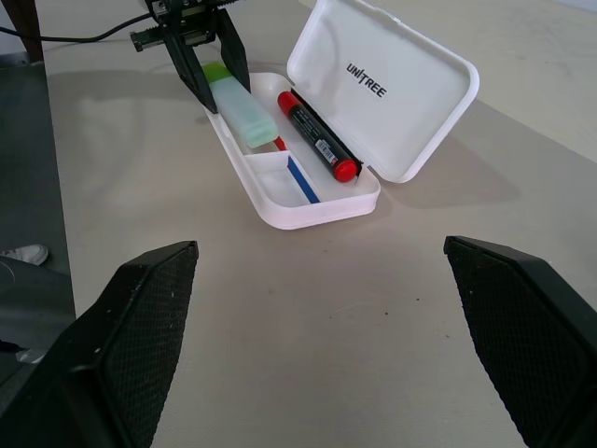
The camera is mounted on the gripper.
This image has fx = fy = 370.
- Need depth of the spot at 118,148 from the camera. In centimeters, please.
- 30.8 cm
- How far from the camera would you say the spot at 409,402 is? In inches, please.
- 6.6 in
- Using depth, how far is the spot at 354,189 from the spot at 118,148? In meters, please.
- 0.199 m
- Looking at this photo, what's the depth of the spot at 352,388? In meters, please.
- 0.173 m
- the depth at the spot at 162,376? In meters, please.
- 0.075 m
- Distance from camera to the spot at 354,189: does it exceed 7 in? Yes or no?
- Yes
